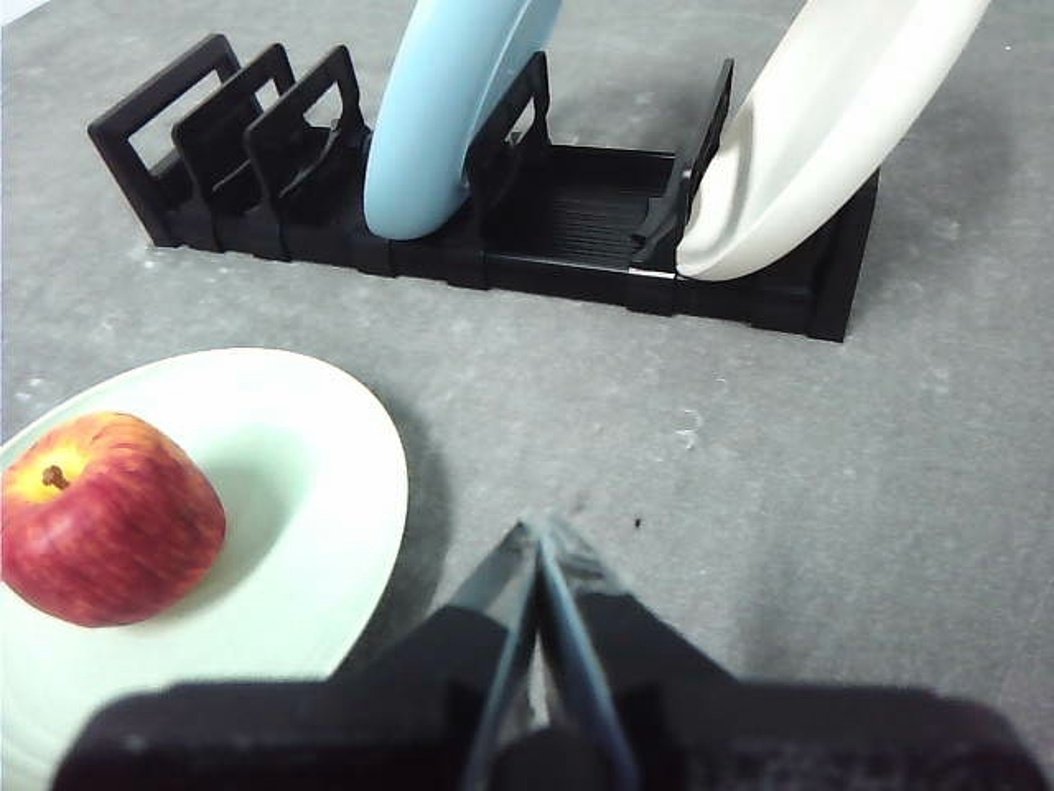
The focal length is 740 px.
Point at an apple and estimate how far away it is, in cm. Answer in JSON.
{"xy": [116, 523], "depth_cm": 24.3}
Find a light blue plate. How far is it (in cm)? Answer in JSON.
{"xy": [466, 48], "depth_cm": 27.9}
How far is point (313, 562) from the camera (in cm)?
29.4
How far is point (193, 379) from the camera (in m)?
0.35
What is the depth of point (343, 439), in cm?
32.1
